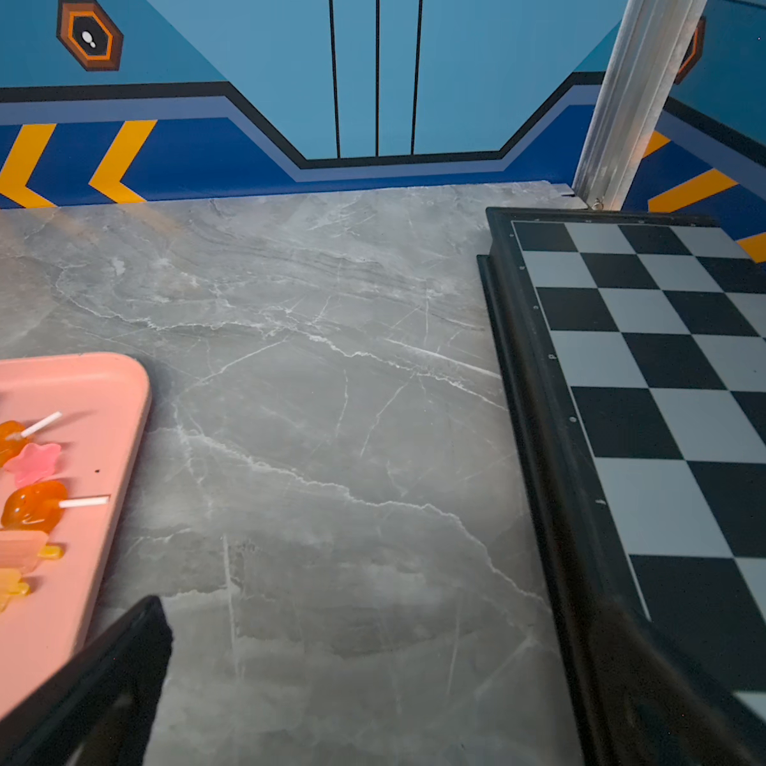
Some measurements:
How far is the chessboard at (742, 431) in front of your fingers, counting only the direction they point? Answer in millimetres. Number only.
86
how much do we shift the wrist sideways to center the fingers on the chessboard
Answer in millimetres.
right by 147
